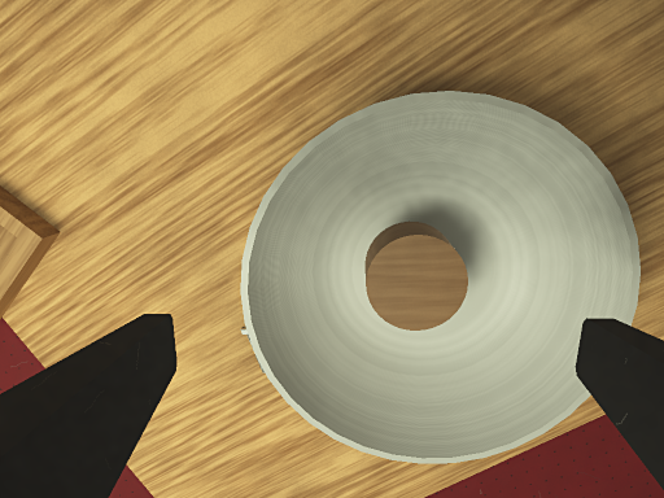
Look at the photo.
Give me the depth of the cylinder seen at [414, 276]. A rough figure will do. Write numbers in words. -> One hundred ninety-one millimetres
Give me the depth of the bowl seen at [512, 245]. A rough figure will do. Write numbers in words. -> Two hundred twelve millimetres
Give me the depth of the spot at [502, 332]. A rough figure will do. Write numbers in words. -> Two hundred twenty millimetres
Give me the depth of the spot at [547, 306]. A rough figure will do. Write numbers in words. -> Two hundred eight millimetres
Give me the depth of the spot at [398, 165]. A rough figure will do. Write numbers in words. -> Two hundred millimetres
Give me the depth of the spot at [340, 332]. A rough figure will do. Write numbers in words. -> Two hundred twenty-four millimetres
Camera-wise, the spot at [144, 5] or the spot at [27, 330], which is closer? -> The spot at [144, 5]
How far is the spot at [144, 5] from the cylinder seen at [414, 276]? A rough figure will do. Write numbers in words. -> One hundred sixty-six millimetres
